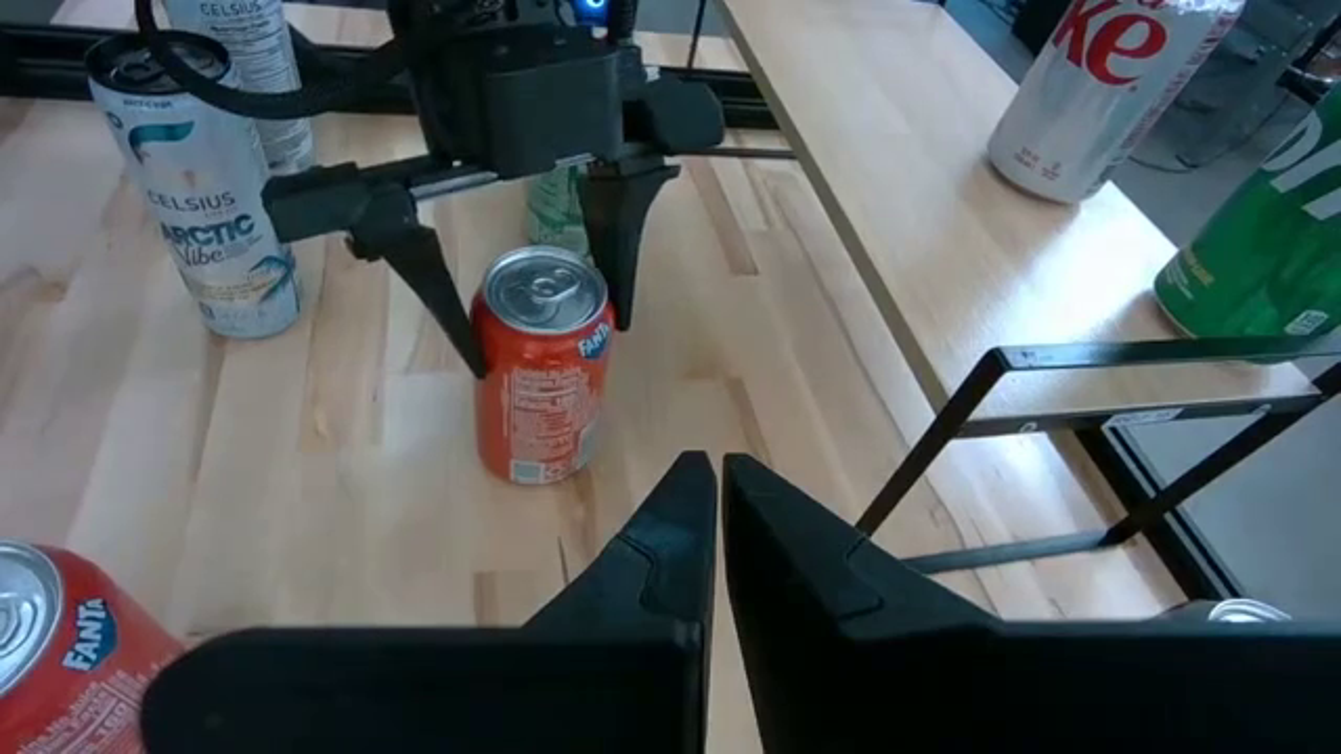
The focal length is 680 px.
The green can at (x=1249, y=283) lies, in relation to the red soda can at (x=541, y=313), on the right side of it in the image.
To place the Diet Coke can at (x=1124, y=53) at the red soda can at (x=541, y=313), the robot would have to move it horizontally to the left in the image.
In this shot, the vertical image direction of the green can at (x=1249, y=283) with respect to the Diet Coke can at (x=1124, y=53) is down.
